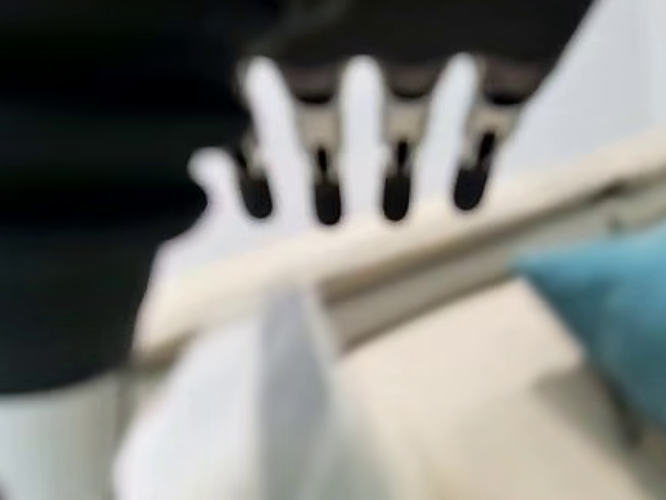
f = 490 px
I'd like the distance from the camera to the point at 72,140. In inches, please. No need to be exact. About 2 inches.
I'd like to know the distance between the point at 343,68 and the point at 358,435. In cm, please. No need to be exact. About 12 centimetres.
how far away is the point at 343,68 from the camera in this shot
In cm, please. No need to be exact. About 9 centimetres.
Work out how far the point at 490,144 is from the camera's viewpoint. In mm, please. About 142 millimetres.
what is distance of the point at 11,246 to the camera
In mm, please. About 69 millimetres.
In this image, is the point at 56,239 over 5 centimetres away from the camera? Yes.
